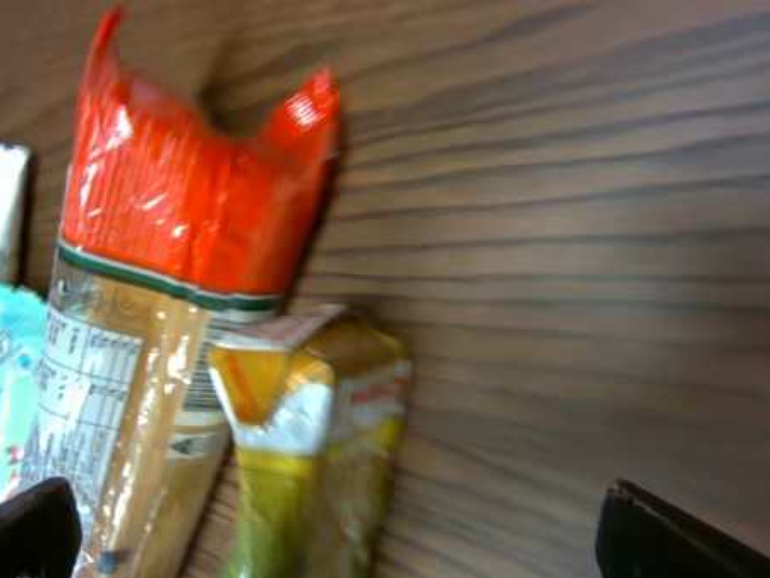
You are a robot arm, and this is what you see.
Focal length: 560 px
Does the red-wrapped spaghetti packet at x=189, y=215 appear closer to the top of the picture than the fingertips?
yes

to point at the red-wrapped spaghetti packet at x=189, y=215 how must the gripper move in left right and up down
left: 4 cm, then up: 3 cm

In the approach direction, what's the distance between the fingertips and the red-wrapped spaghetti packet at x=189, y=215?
8 cm

